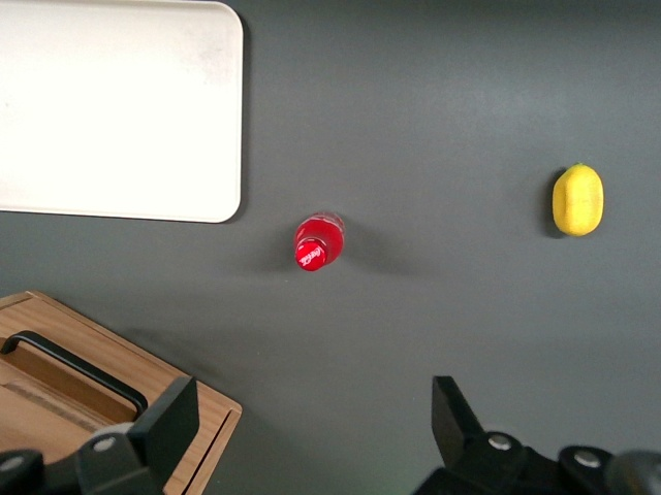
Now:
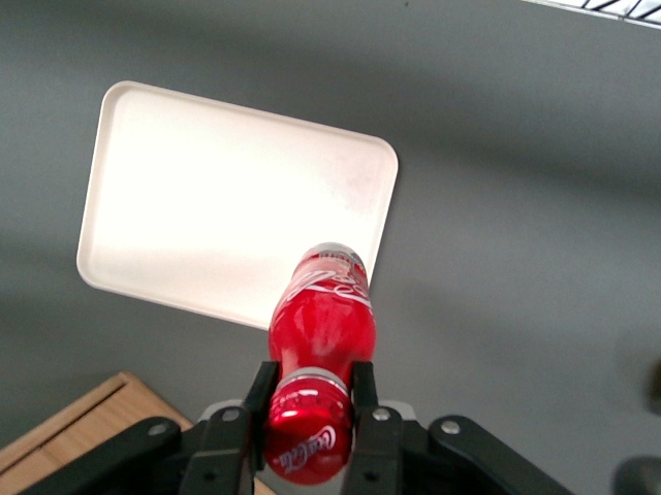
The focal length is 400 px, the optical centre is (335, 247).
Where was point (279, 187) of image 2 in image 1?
[134, 74]
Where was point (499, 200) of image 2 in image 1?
[353, 45]
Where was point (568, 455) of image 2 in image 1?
[473, 293]
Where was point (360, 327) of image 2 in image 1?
moved
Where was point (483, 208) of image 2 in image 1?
[339, 56]
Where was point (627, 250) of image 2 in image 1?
[492, 72]
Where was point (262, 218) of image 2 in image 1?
[126, 109]
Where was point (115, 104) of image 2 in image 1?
out of view
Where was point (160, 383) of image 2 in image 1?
[68, 294]
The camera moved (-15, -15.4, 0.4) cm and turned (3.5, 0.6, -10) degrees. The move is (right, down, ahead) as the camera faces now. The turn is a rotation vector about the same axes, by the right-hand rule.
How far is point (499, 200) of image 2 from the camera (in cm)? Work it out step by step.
Match in image 1: (353, 45)
Lens distortion: small
Corrected for the turn = (353, 45) rotated by (-3.5, -0.6, 10) degrees = (380, 80)
Disparity in y = 80 - 200 = -120 px
Pixels from centre = 80 - 247 = -167 px
Depth = (focal length × move down - pixels from centre × move ahead) / disparity = (400 × (-15.4) - (-167) × 0.4) / (-120) = (-6160 - (-66.8)) / (-120) = -6093.2 / (-120) = 50.8 cm
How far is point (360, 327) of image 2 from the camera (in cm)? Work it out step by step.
Match in image 1: it moved, so can't triangulate
Depth ≈ 17.2 cm
